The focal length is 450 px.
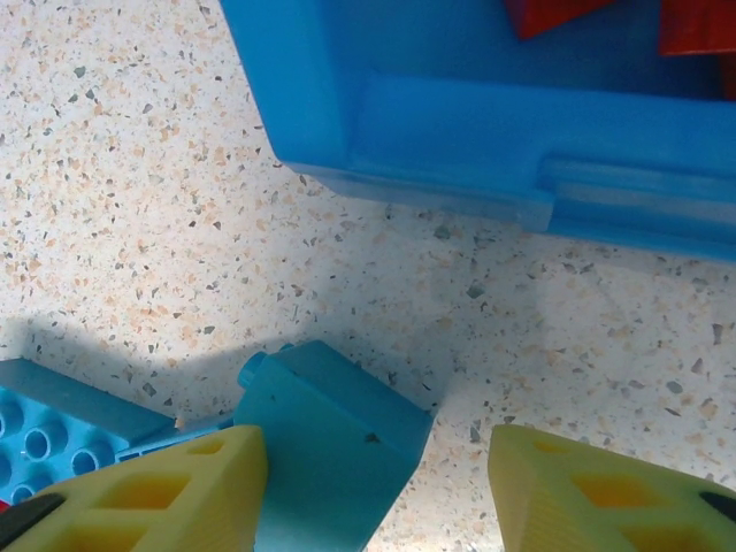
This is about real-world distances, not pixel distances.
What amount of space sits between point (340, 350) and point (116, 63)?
11.6cm

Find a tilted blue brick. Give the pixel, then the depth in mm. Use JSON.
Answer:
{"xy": [328, 454], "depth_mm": 90}

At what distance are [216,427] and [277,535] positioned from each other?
1.17 inches

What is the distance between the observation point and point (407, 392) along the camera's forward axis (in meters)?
0.119

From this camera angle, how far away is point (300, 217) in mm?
127

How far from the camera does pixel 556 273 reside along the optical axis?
0.111m

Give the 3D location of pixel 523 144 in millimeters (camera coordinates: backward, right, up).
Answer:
(-60, 21, 18)

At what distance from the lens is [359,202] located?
0.123 meters

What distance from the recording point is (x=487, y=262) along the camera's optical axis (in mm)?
115

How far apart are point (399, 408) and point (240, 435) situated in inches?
1.57

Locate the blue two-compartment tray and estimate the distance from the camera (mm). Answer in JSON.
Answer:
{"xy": [460, 128], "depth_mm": 62}

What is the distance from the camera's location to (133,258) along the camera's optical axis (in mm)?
140

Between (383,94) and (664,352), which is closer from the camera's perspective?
(383,94)

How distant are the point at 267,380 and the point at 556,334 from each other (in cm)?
7.0

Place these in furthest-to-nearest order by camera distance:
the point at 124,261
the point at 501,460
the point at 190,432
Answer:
the point at 124,261 > the point at 190,432 > the point at 501,460

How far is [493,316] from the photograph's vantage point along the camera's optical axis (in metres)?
0.114

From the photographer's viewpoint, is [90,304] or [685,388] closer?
[685,388]

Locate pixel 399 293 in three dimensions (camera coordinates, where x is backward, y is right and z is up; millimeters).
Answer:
(-120, 8, -4)

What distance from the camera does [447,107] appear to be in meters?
0.062
